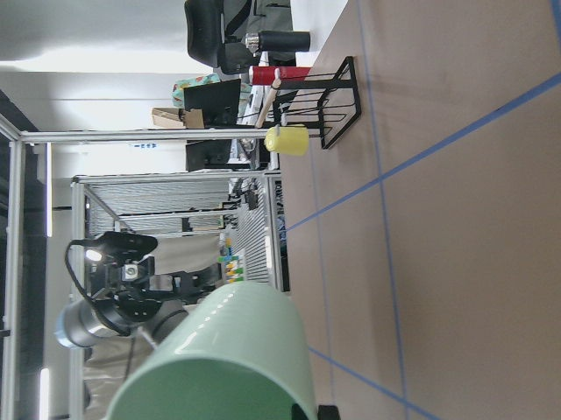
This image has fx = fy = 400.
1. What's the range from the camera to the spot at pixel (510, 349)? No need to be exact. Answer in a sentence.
The spot at pixel (510, 349) lies at roughly 46cm from the camera.
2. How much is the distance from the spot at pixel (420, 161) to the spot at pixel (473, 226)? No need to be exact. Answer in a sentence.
Going straight from the spot at pixel (420, 161) to the spot at pixel (473, 226) covers 15cm.
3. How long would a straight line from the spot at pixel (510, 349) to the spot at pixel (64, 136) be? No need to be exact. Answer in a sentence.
The straight-line distance between the spot at pixel (510, 349) and the spot at pixel (64, 136) is 148cm.
